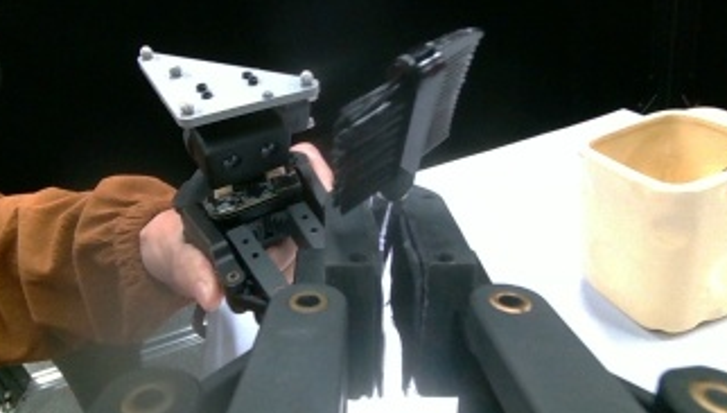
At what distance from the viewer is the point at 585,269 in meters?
0.359

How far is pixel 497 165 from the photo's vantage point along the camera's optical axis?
0.549 meters

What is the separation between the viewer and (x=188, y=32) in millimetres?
840

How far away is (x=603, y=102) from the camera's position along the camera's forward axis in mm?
997

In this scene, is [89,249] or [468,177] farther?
[468,177]

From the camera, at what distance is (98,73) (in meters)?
0.862

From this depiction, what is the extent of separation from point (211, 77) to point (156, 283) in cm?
16.6

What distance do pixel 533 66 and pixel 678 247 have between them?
2.395 ft

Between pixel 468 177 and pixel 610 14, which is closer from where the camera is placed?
pixel 468 177

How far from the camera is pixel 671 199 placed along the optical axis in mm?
263

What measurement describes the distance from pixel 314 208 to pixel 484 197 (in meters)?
0.293

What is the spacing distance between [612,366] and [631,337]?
1.12 inches

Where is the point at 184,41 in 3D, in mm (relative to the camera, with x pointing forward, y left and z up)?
(846, 320, 294)

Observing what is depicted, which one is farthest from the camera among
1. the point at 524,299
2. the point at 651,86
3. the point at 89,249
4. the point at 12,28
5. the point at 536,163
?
the point at 651,86

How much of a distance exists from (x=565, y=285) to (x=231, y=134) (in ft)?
0.890

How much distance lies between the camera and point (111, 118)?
90.2 cm

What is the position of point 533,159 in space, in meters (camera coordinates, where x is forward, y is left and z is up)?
(0.545, -0.185, 0.052)

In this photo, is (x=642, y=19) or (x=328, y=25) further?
(x=642, y=19)

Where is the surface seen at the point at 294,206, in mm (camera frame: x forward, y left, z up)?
(249, 35, 0)

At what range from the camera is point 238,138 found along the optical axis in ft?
0.753

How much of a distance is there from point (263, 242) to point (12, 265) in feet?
0.788

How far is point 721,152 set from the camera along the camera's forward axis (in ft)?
1.020

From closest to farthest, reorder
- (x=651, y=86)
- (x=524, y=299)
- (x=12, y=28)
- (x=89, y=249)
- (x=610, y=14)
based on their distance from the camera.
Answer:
(x=524, y=299), (x=89, y=249), (x=12, y=28), (x=610, y=14), (x=651, y=86)
